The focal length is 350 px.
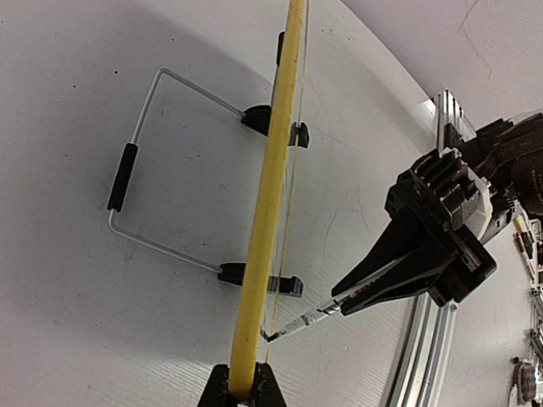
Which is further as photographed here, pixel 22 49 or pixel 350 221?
pixel 350 221

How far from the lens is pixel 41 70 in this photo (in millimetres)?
240

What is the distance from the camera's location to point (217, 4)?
0.390 meters

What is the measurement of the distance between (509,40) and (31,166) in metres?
0.779

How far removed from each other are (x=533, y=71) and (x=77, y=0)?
31.09 inches

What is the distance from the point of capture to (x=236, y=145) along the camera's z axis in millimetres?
335

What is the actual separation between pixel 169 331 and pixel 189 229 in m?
0.084

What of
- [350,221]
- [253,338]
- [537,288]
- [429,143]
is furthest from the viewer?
[537,288]

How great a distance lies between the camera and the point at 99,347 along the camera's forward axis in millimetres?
210

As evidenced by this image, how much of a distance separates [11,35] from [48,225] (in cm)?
18.2

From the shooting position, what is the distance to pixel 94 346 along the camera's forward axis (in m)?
0.208

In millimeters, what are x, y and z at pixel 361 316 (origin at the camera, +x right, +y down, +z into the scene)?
(97, 121, 359)

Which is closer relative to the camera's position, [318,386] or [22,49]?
[22,49]

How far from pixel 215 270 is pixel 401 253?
14.6cm

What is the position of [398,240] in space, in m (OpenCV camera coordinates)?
(0.092, 0.027, 0.243)

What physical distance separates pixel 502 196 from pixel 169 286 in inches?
10.52

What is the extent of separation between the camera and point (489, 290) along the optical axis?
0.560 meters

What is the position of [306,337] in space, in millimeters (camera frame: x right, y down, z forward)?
(33, 123, 310)

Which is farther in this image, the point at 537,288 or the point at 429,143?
the point at 537,288

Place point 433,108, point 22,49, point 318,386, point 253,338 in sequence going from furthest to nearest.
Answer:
point 433,108
point 318,386
point 22,49
point 253,338

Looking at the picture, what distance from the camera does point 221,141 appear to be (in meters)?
0.326

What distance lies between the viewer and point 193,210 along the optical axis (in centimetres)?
28.7

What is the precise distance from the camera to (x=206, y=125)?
321 mm
